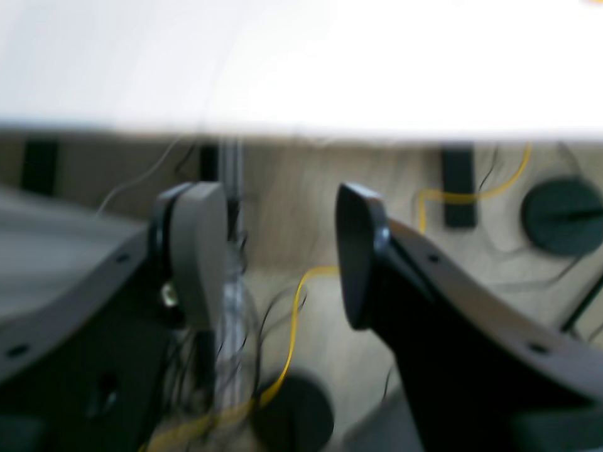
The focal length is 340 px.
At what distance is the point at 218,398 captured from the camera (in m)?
0.873

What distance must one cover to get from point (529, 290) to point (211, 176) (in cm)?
91.7

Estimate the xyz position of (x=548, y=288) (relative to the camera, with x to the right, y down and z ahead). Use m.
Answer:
(0.668, 0.170, 0.980)

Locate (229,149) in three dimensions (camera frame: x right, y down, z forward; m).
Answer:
(-0.196, -0.208, 0.921)

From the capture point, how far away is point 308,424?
2.908 feet

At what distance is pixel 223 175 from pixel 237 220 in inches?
5.04

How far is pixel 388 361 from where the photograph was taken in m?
0.926

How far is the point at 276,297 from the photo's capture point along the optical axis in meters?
0.921

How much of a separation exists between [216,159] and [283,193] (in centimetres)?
20.4

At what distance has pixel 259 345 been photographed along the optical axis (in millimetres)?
910

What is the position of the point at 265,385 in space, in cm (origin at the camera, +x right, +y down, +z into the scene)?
(-9.7, 42.0, 90.3)

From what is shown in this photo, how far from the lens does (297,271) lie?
0.930 metres

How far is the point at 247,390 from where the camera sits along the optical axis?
2.947ft

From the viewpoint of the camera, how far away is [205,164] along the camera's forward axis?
922 mm

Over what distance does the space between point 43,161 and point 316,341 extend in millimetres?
920

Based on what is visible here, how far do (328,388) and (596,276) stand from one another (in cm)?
79.6

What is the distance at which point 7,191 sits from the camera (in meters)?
0.920

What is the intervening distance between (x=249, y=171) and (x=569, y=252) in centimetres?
91.4
